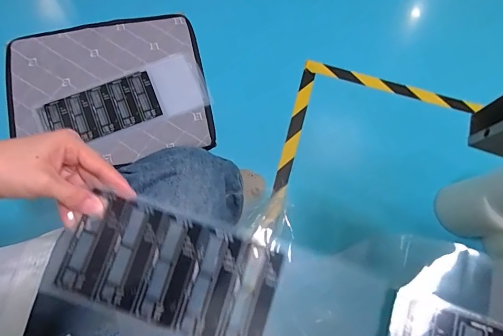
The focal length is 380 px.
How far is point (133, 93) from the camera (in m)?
0.636
